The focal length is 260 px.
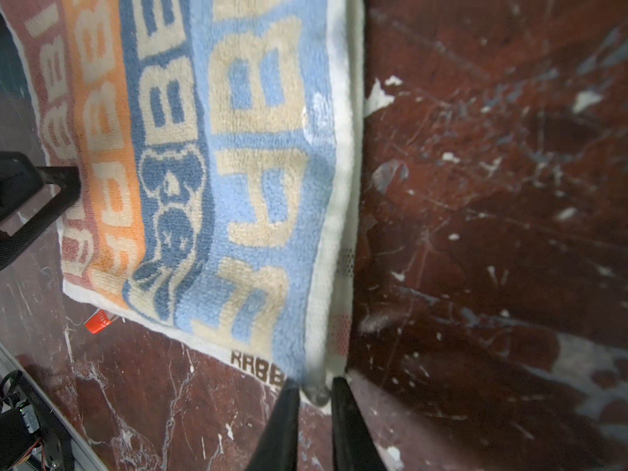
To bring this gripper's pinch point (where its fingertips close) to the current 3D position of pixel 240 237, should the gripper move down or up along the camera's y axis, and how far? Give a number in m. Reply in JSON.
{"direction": "up", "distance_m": 0.050}

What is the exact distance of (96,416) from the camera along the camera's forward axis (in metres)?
0.264

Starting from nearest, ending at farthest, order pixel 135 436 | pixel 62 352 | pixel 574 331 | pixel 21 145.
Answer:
pixel 574 331, pixel 135 436, pixel 21 145, pixel 62 352

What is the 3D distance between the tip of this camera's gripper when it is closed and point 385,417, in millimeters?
33

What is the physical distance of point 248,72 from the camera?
0.097m

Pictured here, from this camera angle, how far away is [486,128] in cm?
7.3

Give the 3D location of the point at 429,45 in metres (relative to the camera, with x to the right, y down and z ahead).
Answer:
(0.033, -0.051, 0.077)

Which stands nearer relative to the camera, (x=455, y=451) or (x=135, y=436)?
(x=455, y=451)

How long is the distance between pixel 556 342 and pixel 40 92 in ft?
1.084

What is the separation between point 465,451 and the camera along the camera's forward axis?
88mm

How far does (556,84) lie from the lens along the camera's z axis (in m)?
0.065

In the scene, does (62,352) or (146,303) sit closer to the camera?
(146,303)

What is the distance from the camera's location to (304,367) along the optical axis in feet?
0.287

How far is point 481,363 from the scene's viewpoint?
82 mm

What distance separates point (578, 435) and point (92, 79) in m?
0.261

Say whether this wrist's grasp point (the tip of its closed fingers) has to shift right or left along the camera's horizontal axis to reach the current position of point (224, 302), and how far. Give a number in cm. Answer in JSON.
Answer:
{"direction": "left", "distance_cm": 3.6}

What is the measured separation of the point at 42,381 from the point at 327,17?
52.1cm

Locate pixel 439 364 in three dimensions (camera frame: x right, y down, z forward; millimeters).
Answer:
(42, 40, 88)

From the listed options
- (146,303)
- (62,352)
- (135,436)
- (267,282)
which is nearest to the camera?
(267,282)

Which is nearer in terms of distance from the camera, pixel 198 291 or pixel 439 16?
pixel 439 16

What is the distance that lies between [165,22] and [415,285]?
148 millimetres

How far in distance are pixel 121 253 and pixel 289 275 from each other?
0.429ft

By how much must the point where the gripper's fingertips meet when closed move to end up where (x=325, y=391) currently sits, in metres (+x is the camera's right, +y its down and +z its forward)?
(0.006, 0.002, 0.001)

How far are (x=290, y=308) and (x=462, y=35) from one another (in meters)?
0.092

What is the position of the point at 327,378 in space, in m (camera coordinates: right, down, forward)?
(0.005, 0.049, 0.097)

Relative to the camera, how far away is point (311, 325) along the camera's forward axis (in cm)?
8.7

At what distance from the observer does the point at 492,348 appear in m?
0.080
